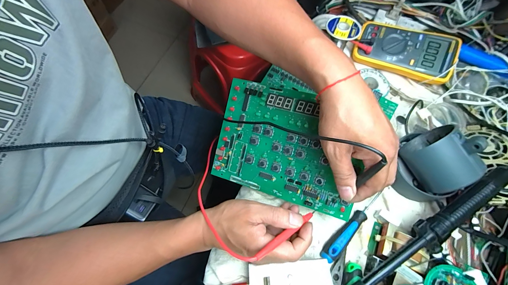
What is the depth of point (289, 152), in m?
0.342
